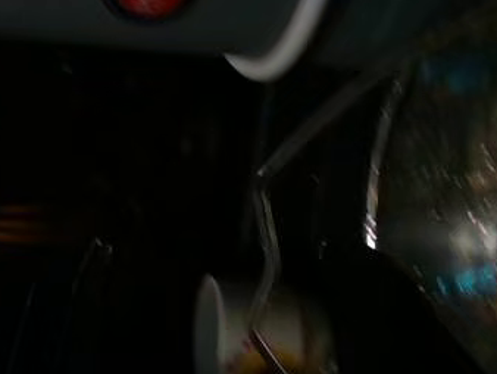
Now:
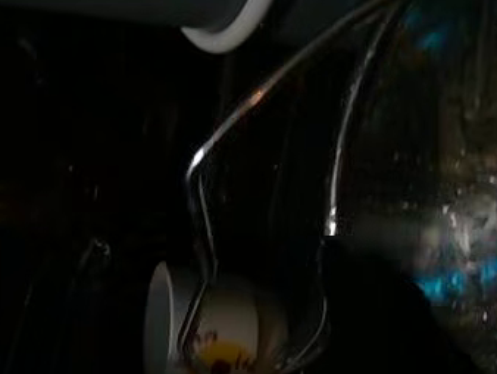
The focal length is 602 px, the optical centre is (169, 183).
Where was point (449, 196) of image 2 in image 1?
[475, 207]
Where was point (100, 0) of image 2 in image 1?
[153, 37]
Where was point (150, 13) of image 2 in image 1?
[197, 47]
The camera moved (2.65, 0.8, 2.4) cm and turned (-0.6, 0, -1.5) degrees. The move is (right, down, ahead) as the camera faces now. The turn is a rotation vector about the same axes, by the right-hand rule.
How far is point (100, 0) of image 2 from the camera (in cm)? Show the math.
In image 1: (153, 37)
Lens distortion: small
Without the rotation = (153, 37) rotated by (0.6, 0, 1.5) degrees = (157, 30)
Shift in x = 157 - 100 = 57 px
Pixels from centre = 157 - 169 = -12 px
Depth = (focal length * move right - pixels from centre * move ahead) / shift = (602 * 2.65 - (-12) * 2.4) / 57 = (1595.3 - (-28.8)) / 57 = 1624.1 / 57 = 28.5 cm
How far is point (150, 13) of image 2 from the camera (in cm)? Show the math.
In image 1: (197, 47)
Lens distortion: small
Without the rotation = (197, 47) rotated by (0.6, 0, 1.5) degrees = (201, 41)
Shift in x = 201 - 150 = 51 px
Pixels from centre = 201 - 169 = 32 px
Depth = (focal length * move right - pixels from centre * move ahead) / shift = (602 * 2.65 - 32 * 2.4) / 51 = (1595.3 - 76.8) / 51 = 1518.5 / 51 = 29.8 cm
